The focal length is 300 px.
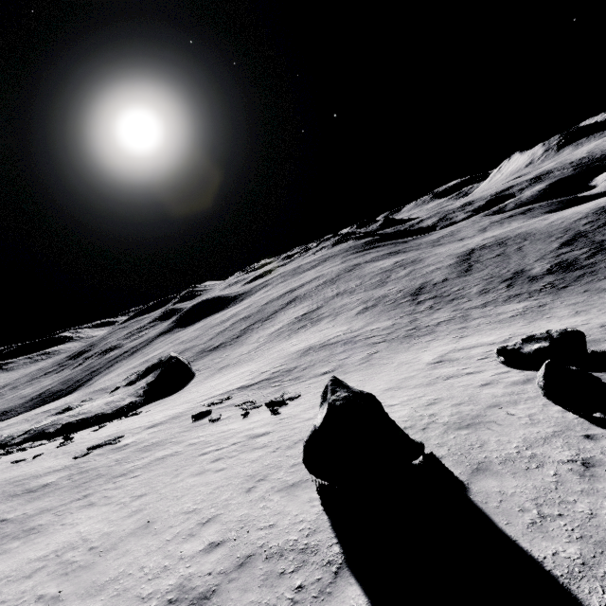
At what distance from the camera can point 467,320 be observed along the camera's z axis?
1067 inches

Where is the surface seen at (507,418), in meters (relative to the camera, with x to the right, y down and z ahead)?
(6.54, 3.67, 9.66)

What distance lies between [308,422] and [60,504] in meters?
10.2

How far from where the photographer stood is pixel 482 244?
54688 mm

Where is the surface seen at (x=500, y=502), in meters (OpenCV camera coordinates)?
(4.10, 4.14, 6.29)

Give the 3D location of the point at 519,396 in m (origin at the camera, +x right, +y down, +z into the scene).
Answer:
(7.97, 3.44, 11.16)

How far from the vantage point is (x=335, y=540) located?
641cm

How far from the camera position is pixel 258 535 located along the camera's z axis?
279 inches

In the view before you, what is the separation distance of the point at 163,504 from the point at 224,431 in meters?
5.76

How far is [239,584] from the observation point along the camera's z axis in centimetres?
599

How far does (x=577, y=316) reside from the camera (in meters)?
21.5

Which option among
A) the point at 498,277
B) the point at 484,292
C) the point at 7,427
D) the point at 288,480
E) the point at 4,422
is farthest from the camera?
the point at 4,422

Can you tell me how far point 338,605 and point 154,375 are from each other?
49.0 meters

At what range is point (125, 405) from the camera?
37625mm

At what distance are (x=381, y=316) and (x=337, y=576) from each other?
33.4 metres

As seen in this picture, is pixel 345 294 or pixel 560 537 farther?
pixel 345 294

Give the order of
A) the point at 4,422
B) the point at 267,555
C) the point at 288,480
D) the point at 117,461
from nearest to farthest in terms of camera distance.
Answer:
the point at 267,555 → the point at 288,480 → the point at 117,461 → the point at 4,422

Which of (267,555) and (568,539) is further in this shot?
(267,555)

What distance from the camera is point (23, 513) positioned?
11914 millimetres

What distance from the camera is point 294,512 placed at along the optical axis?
7.56 meters

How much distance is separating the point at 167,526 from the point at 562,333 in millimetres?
17150

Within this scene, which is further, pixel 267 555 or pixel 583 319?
pixel 583 319

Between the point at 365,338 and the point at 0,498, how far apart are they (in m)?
26.3
